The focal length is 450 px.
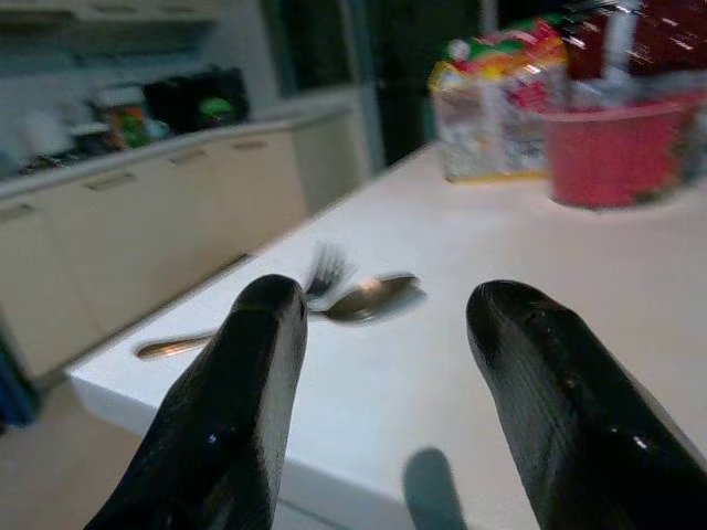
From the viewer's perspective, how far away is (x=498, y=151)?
501 mm

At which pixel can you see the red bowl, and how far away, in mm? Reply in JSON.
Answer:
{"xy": [615, 148], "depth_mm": 355}

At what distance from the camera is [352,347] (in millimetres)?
257

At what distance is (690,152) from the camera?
14.75 inches

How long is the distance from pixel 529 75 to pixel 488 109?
5.1 centimetres

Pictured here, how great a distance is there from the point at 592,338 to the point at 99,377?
28.8cm

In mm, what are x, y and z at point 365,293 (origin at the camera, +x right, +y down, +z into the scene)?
(7, 22, 295)

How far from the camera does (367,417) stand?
205mm

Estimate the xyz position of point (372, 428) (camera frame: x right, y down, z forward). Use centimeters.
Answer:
(0.8, 7.5, 19.8)

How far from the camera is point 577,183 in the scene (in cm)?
38.9

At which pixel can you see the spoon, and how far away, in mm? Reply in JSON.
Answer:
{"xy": [331, 310], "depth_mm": 294}

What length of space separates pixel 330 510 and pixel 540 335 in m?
0.148

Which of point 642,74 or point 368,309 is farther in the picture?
point 642,74

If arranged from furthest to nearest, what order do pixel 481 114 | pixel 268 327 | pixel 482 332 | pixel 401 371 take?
pixel 481 114 → pixel 401 371 → pixel 482 332 → pixel 268 327

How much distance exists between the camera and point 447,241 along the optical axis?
1.242 feet

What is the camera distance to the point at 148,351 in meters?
0.292

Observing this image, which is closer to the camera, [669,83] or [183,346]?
[183,346]

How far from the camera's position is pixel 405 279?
0.290 m
